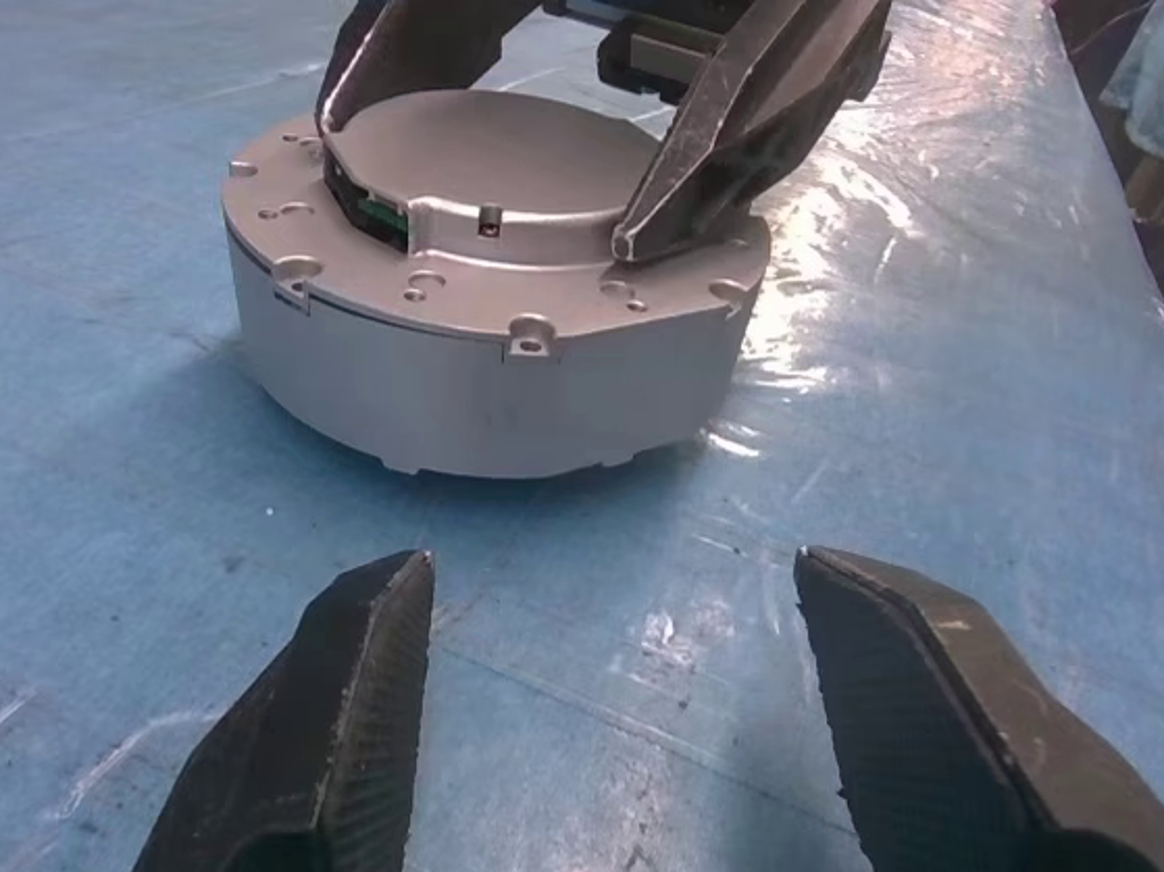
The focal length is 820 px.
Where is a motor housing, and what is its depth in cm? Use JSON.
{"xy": [484, 354], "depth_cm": 10.9}
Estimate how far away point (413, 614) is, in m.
0.10
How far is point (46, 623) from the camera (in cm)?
11.2
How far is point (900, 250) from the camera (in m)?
0.24
